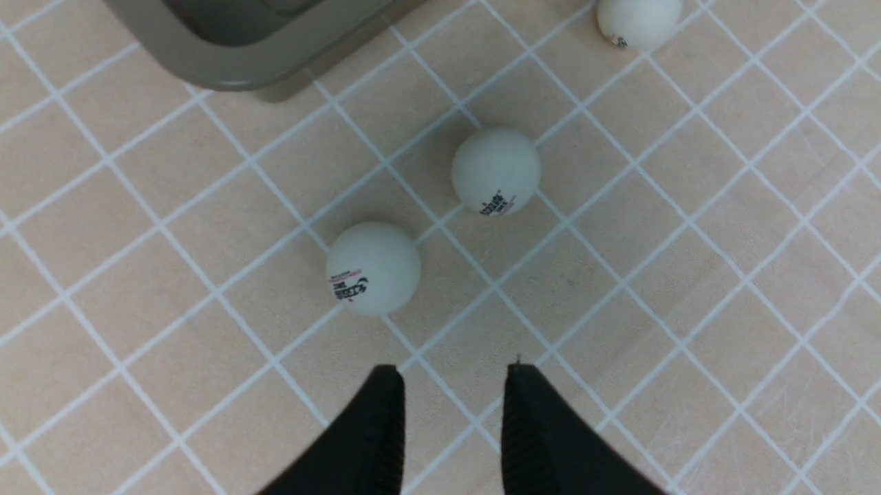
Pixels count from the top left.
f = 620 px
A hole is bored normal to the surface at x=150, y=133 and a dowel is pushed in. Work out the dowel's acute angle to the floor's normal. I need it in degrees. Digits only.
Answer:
0
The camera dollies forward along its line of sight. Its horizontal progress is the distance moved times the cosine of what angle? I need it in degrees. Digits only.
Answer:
74
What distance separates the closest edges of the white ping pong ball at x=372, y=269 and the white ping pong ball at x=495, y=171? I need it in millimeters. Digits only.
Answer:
30
